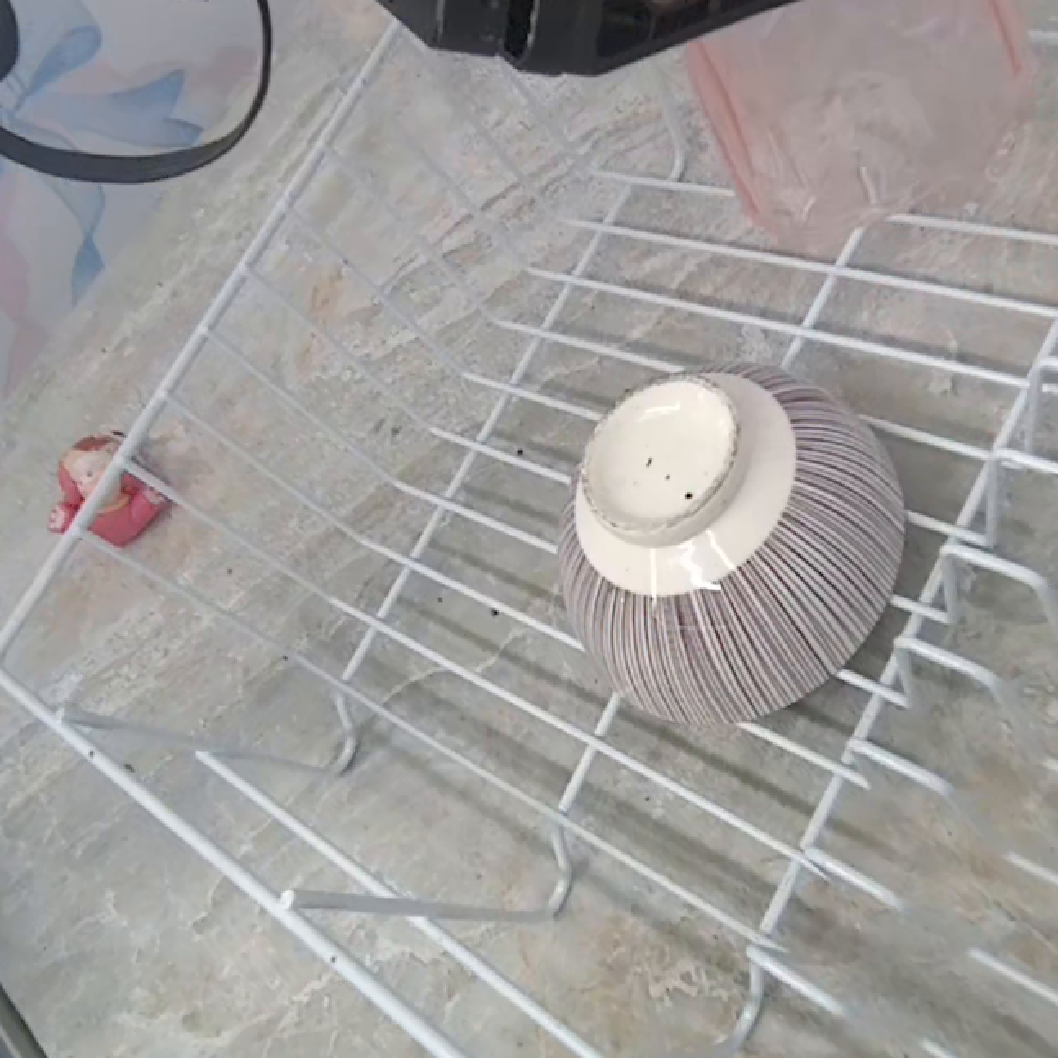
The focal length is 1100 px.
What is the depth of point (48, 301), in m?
0.714
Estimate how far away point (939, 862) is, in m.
0.317
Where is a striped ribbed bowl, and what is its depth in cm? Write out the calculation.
Pixel: (739, 514)
Endpoints: (689, 724), (773, 368)
Size in the image = sqrt((773 - 689)^2 + (724 - 368)^2) = 366 px
Actual size: about 10.2 cm
Distance = focal length * actual size / size in the image = 1100 * 10.2 / 366 = 30.7 cm
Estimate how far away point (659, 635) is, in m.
0.314
